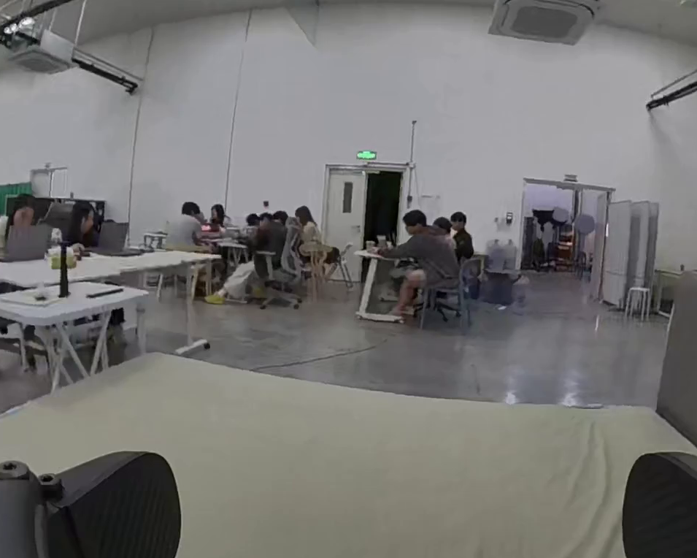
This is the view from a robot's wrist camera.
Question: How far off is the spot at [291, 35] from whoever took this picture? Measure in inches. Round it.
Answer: The camera is 279 inches from the spot at [291, 35].

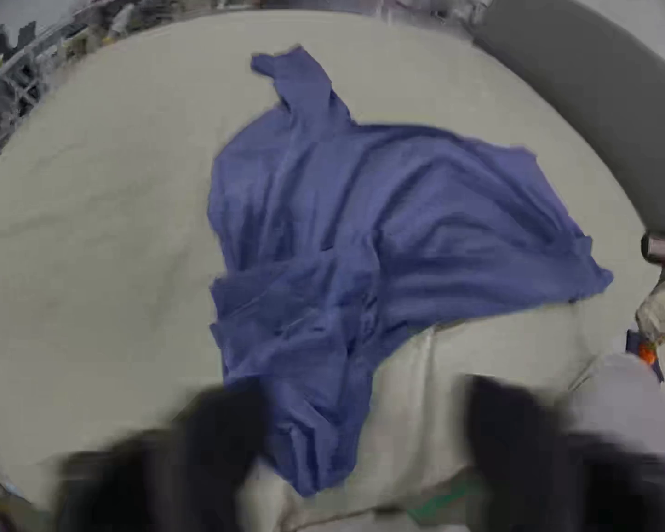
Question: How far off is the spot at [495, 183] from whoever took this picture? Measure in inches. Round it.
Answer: The camera is 13 inches from the spot at [495, 183].

